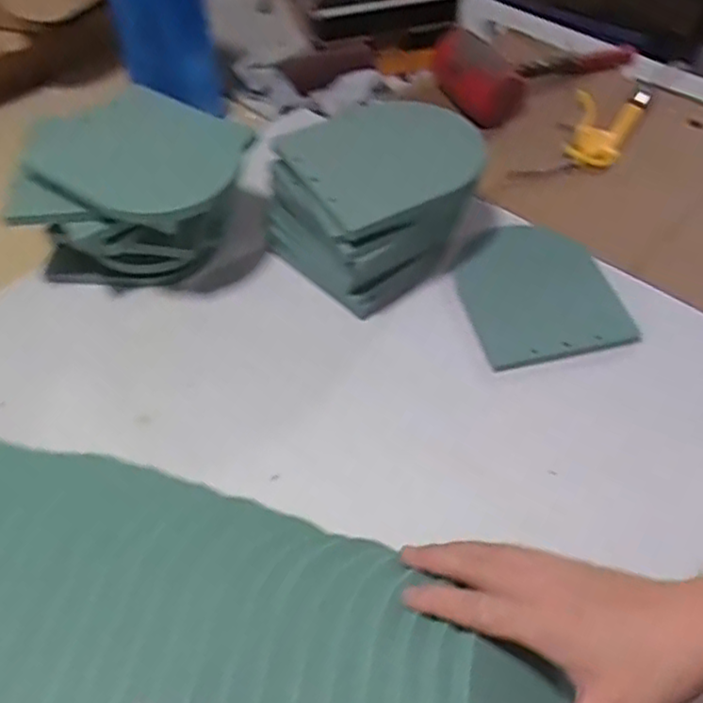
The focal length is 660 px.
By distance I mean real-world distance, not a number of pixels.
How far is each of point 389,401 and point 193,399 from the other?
18.2 centimetres

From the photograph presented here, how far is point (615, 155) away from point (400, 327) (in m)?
0.410

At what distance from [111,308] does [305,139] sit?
37.4cm

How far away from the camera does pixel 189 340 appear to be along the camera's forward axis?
64.3 centimetres

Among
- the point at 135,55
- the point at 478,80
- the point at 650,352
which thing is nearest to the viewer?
the point at 650,352

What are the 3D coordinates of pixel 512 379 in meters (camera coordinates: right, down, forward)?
(0.151, 0.026, 0.621)

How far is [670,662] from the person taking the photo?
33.2 cm

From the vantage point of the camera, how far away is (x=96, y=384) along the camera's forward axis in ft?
2.021

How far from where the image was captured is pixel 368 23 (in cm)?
97.9

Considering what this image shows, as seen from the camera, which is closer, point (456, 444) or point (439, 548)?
point (439, 548)

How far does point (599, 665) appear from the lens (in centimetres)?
33.6

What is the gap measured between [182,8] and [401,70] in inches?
14.67

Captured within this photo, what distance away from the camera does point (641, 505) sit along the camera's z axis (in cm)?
56.3

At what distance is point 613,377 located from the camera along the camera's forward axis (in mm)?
623

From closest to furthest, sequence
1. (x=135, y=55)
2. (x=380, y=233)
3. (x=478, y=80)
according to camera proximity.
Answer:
(x=380, y=233) → (x=135, y=55) → (x=478, y=80)

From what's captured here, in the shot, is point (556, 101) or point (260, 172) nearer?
point (260, 172)

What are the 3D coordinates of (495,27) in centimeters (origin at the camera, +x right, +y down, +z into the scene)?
(24.6, -55.4, 112.8)

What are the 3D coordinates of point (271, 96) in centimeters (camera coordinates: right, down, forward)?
(-11.2, -35.9, 92.8)

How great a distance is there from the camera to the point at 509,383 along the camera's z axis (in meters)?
0.619

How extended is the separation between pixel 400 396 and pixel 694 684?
0.330 m

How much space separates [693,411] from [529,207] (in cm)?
42.6

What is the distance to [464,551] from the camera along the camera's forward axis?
41.2 cm

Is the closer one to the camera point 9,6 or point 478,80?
point 9,6
